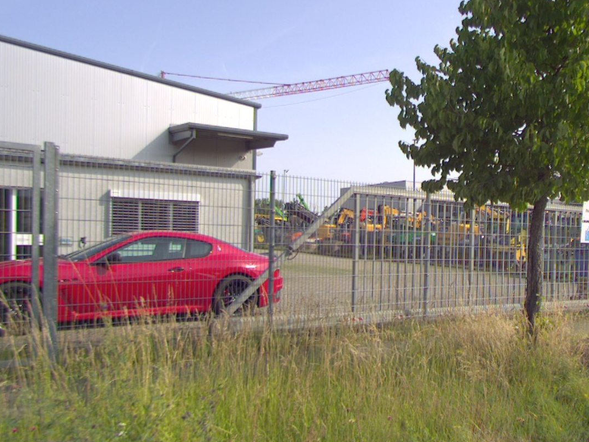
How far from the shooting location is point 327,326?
288 inches

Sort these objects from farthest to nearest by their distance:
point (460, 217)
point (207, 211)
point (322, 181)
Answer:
point (207, 211) → point (460, 217) → point (322, 181)

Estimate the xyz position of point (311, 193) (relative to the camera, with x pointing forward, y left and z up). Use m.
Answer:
(6.98, -0.22, 0.33)

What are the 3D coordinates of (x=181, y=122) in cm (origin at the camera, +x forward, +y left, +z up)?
(2784, 531, 458)

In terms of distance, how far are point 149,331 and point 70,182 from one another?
8.13 m

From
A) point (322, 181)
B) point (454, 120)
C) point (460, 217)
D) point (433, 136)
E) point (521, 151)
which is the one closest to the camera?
point (521, 151)

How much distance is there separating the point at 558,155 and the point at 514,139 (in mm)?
467

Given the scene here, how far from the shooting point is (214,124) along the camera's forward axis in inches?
1121

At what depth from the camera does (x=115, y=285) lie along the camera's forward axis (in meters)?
8.10

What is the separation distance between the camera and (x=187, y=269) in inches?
338

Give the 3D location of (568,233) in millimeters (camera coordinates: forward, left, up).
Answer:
(9451, -5042, -203)

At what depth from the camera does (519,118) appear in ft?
16.4

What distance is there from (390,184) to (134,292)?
3.94m

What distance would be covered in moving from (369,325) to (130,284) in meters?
3.45

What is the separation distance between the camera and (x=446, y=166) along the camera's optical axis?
5.73 metres

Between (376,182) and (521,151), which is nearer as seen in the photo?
(521,151)

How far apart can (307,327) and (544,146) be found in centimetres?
375

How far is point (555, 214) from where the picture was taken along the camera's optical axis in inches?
371

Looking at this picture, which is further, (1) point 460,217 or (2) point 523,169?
(1) point 460,217

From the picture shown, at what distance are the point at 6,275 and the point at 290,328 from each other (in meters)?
3.19

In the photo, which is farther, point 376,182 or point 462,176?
point 376,182

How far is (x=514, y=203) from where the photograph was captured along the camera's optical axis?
6.05 meters

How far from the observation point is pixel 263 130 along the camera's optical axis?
2487cm
